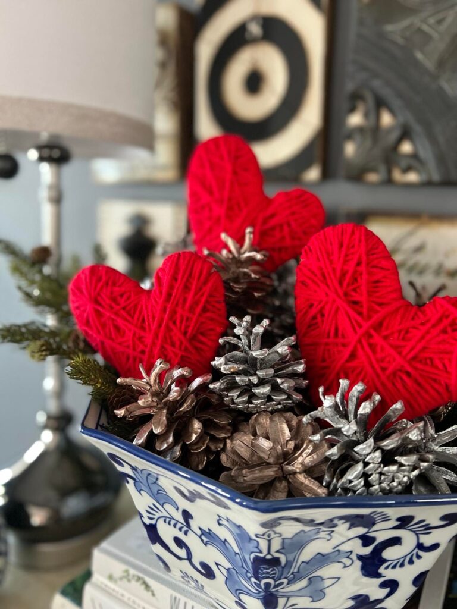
Estimate the red yarn-wrapped heart at pixel (152, 314)'s real width, not how big it looks in the image. Give it in centimetres. Tell me briefly.
9.8 centimetres, roughly.

How much jaw opening does the bronze painted pinecone at pixel (177, 415) require, in centimetres? Tell me briefly.
Maybe 5.8 centimetres.

Is the breadth of the silver painted pinecone at pixel (258, 372) smaller than 3.8 centimetres?
No.

If I'm looking through this camera, how far away is the evergreen sprig at pixel (93, 376), in centimetres? Tell me briefly.
Roughly 41.9 centimetres from the viewpoint.

